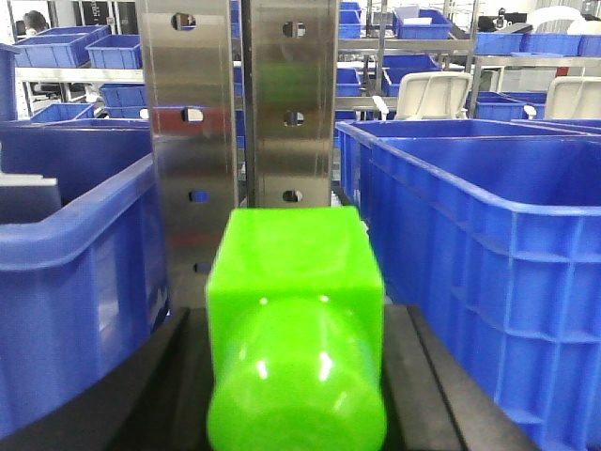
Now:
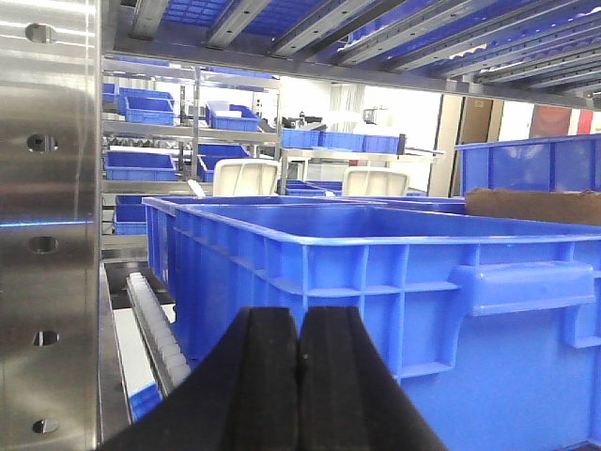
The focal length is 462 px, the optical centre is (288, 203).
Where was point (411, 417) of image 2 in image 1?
on the gripper
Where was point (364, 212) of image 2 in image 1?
[575, 148]
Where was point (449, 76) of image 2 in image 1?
out of view
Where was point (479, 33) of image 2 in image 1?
out of view
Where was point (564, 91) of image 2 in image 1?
out of view
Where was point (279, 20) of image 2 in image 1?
out of view
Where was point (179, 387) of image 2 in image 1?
on the gripper
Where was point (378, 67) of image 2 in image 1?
out of view
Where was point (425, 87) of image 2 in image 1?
out of view
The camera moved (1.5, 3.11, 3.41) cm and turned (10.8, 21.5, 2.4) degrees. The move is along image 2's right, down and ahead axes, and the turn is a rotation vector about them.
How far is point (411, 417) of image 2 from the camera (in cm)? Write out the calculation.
Same point in image 1: it moves with the camera, so can't triangulate
Estimated depth ≈ 7.3 cm
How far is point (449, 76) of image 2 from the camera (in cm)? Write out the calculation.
Same point in image 1: out of view, so can't triangulate
Estimated depth ≈ 124.6 cm
